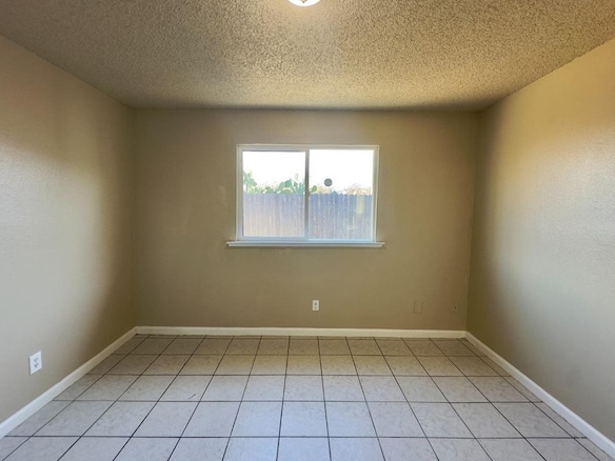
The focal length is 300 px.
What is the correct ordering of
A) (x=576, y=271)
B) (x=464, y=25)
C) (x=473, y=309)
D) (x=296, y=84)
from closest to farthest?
(x=464, y=25) → (x=576, y=271) → (x=296, y=84) → (x=473, y=309)

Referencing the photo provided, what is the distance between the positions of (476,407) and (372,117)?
248 cm

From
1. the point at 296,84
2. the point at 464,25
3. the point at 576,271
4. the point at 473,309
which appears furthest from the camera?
the point at 473,309

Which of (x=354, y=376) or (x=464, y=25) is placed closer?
(x=464, y=25)

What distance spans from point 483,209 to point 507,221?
0.34 m

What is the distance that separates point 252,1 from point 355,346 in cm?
271

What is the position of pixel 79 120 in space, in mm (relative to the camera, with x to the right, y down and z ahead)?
(-1697, -821, 2174)

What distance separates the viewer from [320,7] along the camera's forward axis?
1353 mm

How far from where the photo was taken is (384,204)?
292 centimetres

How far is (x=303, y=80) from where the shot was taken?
2.14 meters

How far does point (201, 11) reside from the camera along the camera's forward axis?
4.50 feet

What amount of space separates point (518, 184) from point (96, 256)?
3.43m

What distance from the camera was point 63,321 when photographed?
6.89ft

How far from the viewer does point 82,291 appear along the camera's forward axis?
229cm

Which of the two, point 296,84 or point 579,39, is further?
point 296,84

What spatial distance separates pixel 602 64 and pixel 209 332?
3567mm

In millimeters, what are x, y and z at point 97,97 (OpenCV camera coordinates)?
(-1702, -1080, 2362)

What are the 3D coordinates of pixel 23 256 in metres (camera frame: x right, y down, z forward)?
(-1.70, 0.15, 1.77)

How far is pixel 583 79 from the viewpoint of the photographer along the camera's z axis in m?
1.75

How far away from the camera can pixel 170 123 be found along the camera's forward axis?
2.84 m

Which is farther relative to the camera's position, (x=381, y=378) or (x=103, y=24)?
(x=381, y=378)

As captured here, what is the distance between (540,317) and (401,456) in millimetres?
1379

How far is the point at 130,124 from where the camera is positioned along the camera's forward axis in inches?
111
